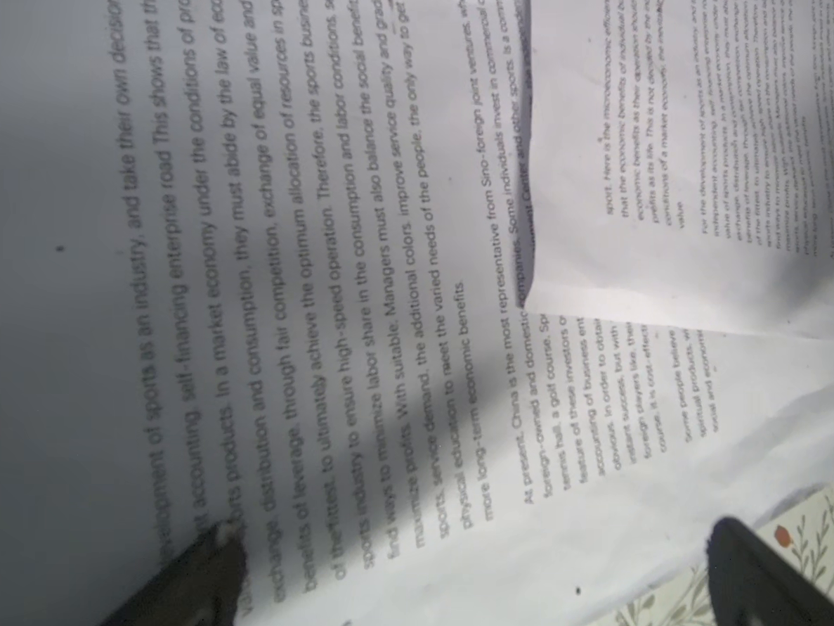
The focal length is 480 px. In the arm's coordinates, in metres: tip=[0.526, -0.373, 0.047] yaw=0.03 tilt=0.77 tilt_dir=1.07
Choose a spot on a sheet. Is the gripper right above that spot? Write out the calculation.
Sheet: pixel (747, 174)
Where the gripper would land: (425, 516)
Offset right in the picture ≈ 0.131 m
Offset up in the picture ≈ 0.102 m
Picture right, in the arm's axes = (cos(yaw), sin(yaw)) = (cos(0.03), sin(0.03)) = (1.000, 0.030)
Picture up, in the arm's axes = (-sin(yaw), cos(yaw)) = (-0.030, 1.000)
Move = offset right × picture right + offset up × picture up = 0.131 × (1.000, 0.030) + 0.102 × (-0.030, 1.000) = (0.128, 0.106) m
New position = tip + move = (0.526, -0.373) + (0.128, 0.106) = (0.654, -0.267) m
Distance to move = √(0.128² + 0.106²) = 0.166 m
Lined up (within 0.02 m)? 0.166 ≥ 0.02, so no
